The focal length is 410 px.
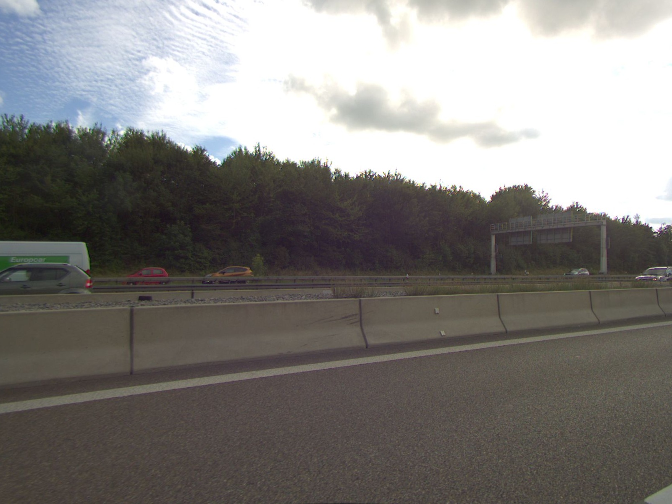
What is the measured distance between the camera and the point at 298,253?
53958mm

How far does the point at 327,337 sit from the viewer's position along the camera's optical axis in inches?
262

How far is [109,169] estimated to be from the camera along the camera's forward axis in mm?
43200

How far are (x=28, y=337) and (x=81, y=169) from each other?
144ft

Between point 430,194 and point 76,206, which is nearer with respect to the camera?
point 76,206

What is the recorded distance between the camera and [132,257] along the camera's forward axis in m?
16.8

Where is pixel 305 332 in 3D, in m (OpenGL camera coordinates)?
(-0.48, -1.21, -6.53)

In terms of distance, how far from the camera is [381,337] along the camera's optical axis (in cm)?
708

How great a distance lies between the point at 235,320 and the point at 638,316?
435 inches

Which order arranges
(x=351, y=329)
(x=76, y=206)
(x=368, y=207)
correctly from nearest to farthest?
1. (x=351, y=329)
2. (x=76, y=206)
3. (x=368, y=207)

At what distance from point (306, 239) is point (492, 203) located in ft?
129

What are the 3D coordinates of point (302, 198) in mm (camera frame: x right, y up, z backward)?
(-4174, 6466, -52298)

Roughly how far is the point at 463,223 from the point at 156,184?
51.7 m

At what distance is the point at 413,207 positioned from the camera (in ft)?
199

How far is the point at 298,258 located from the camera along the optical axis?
5296 centimetres

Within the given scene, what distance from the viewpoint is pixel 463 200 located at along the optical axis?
74625mm

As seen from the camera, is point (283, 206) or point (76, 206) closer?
point (76, 206)

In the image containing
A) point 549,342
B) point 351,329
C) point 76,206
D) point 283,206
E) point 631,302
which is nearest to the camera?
point 351,329

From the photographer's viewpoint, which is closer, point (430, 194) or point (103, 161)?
point (103, 161)

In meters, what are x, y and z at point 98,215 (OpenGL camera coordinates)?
(-23.85, 3.51, -42.08)

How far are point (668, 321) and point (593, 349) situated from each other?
536 cm

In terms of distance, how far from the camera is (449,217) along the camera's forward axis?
7038 centimetres

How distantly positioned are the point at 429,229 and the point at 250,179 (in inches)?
1144
